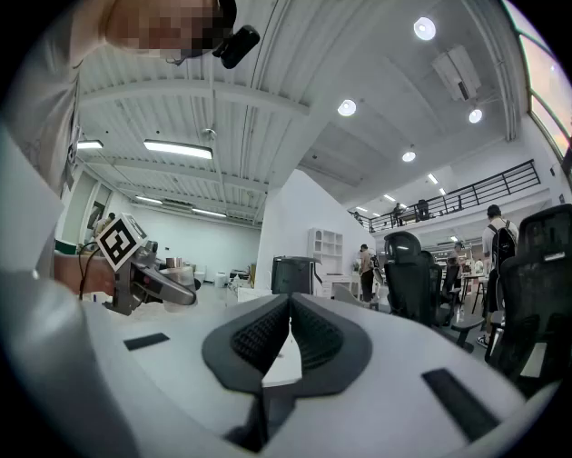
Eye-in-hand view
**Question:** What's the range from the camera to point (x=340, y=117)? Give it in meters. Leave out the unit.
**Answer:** 3.591

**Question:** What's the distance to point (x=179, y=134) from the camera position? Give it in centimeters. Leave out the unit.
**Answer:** 156.9

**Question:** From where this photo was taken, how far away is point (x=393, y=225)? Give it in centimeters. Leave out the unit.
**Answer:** 538.7

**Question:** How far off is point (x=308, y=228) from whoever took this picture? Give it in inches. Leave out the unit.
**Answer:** 134.6

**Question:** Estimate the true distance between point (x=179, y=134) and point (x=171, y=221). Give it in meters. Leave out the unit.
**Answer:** 4.197

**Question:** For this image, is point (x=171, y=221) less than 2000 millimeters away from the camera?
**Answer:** No

